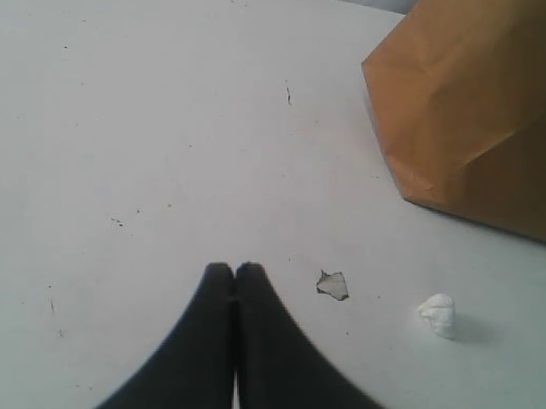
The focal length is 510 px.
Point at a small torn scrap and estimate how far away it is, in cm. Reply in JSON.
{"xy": [333, 285], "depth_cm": 31.9}
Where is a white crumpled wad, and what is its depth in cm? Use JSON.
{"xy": [438, 316], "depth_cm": 30.5}
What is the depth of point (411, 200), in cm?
39.7
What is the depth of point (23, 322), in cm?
25.7
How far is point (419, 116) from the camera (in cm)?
37.8
